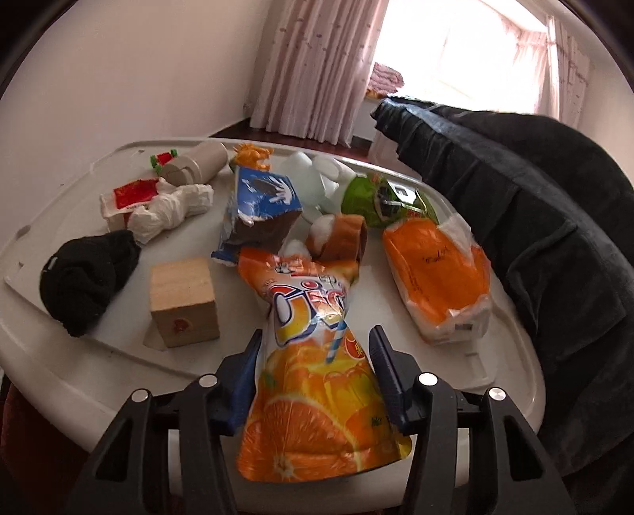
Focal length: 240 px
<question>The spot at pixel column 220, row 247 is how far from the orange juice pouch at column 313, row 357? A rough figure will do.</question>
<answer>12 cm</answer>
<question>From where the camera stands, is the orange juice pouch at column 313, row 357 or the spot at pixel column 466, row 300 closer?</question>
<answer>The orange juice pouch at column 313, row 357</answer>
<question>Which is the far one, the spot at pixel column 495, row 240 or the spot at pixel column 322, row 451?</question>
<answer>The spot at pixel column 495, row 240</answer>
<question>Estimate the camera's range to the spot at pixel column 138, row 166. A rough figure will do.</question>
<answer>26 cm</answer>
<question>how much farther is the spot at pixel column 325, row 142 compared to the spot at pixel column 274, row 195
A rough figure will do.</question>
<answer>159 cm</answer>
